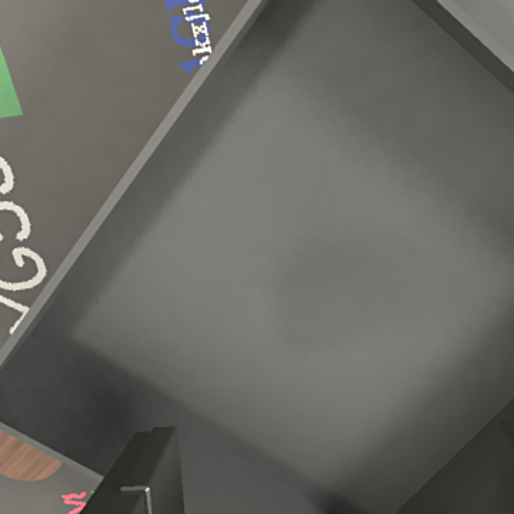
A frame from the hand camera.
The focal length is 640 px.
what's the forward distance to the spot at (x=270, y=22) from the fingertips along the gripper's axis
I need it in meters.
0.067
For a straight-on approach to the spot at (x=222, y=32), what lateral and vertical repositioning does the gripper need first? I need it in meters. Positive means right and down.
-0.036, -0.109
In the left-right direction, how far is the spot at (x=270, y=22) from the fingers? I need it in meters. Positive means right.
-0.020
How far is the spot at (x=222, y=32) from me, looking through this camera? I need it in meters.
0.199
